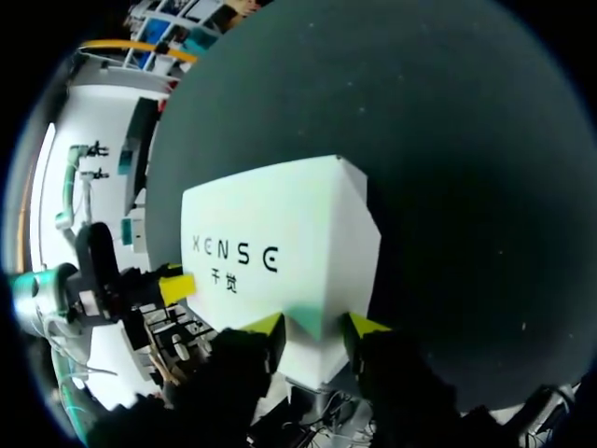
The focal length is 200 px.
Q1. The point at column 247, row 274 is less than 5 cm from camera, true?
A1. no

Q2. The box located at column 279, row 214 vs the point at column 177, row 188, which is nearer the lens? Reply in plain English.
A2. Of the point at column 177, row 188 and the box located at column 279, row 214, the one nearer the lens is the box located at column 279, row 214.

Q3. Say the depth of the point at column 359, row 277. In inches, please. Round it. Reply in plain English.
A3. The camera sees the point at column 359, row 277 at a depth of 4 in.

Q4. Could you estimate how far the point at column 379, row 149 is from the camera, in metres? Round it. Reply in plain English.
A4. The estimated depth of the point at column 379, row 149 from the camera is 0.12 m.

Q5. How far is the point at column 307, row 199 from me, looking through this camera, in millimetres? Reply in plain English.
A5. Along the camera's viewing axis, the point at column 307, row 199 is 98 mm out.

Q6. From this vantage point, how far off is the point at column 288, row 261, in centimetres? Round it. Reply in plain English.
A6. Along the camera's viewing axis, the point at column 288, row 261 is 11 cm out.

